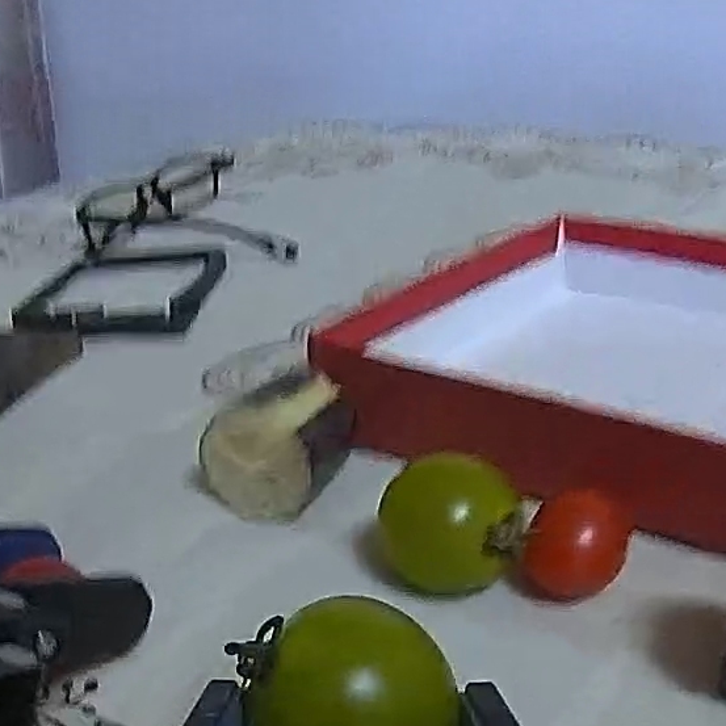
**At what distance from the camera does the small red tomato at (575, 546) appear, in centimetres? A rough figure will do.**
Around 23 centimetres

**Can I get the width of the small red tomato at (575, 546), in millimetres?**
Around 25 millimetres

